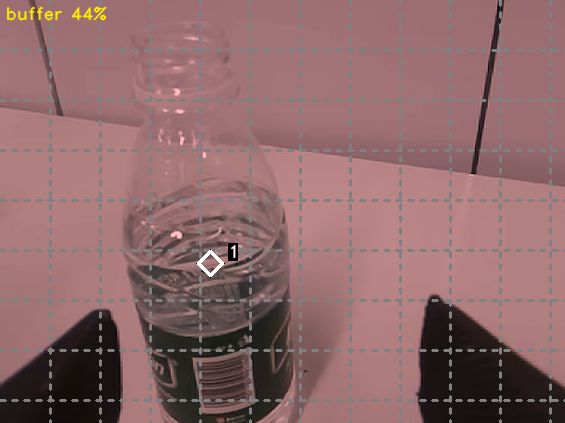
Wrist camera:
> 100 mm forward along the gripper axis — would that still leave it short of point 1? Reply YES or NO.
NO
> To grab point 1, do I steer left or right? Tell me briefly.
Left, no doubt.
